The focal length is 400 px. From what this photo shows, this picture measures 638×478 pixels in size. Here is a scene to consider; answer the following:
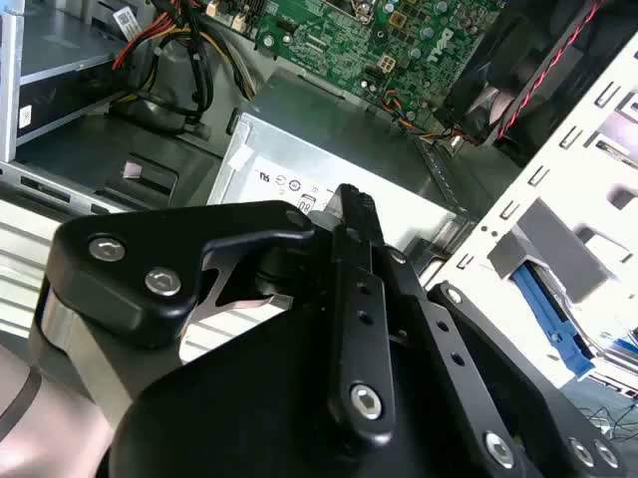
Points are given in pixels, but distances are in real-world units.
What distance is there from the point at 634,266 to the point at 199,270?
51.0 centimetres

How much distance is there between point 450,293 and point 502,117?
0.120 metres

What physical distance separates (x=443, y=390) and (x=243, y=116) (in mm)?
167

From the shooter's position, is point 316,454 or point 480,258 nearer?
point 316,454

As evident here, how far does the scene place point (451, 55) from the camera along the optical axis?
30.7 cm

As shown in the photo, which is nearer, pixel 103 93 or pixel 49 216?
pixel 49 216

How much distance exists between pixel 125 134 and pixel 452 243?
10.66 inches

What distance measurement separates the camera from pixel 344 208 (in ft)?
0.453

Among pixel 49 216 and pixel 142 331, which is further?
pixel 49 216

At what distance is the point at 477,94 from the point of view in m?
0.246

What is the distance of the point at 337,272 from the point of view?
0.315ft

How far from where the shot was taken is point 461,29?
29.7 cm

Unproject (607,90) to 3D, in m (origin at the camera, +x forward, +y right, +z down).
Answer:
(0.173, 0.128, -0.065)

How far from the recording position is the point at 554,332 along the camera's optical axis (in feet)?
1.040

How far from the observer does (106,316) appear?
0.071 m

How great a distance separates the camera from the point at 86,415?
379 millimetres

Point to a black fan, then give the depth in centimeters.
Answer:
(519, 71), 20.6 centimeters

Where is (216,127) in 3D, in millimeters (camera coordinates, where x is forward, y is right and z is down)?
(355, -91, -98)
